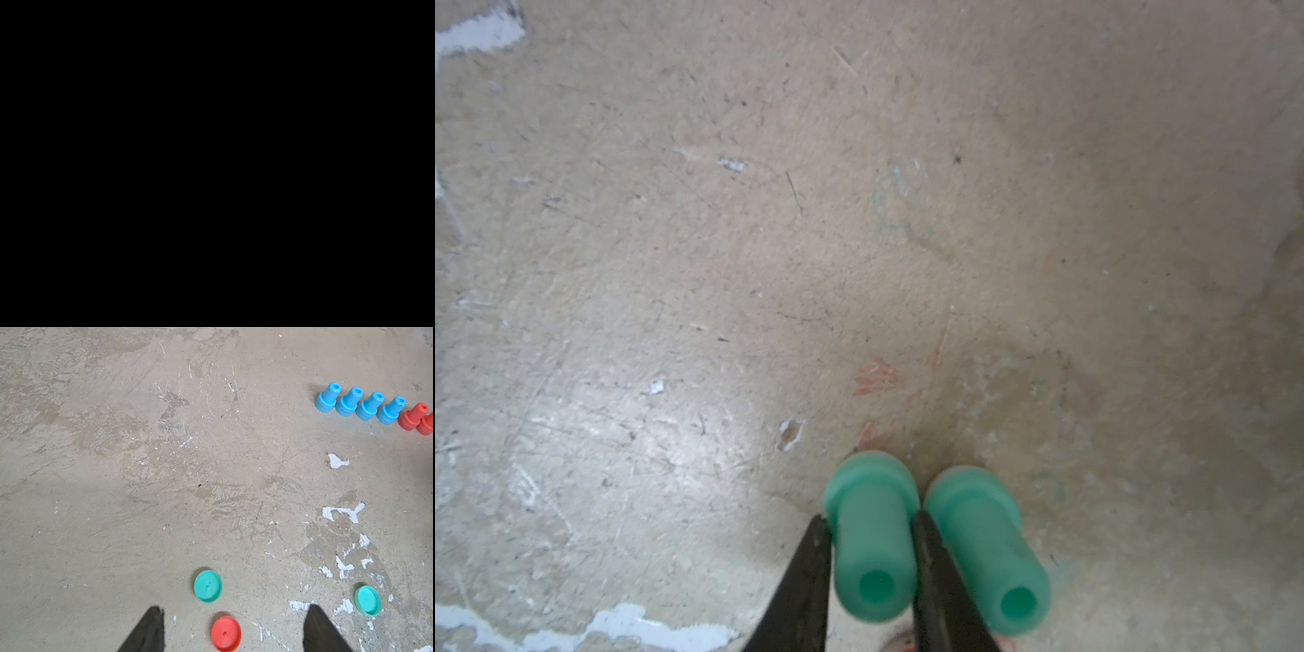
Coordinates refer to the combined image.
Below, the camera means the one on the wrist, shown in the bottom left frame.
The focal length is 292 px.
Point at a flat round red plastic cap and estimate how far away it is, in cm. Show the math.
Pixel: (225, 633)
Endpoints: (214, 622), (238, 646)
Size in pixels = sqrt((238 - 214)^2 + (646 - 622)^2) = 34 px
Actual size ≈ 2.8 cm
Depth = focal length * actual size / size in pixels = 292 * 2.8 / 34 = 24.0 cm
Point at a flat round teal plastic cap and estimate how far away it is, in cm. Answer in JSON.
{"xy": [207, 585], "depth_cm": 27.0}
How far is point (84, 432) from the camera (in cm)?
31.9
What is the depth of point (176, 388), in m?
0.38
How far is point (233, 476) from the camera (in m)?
0.34
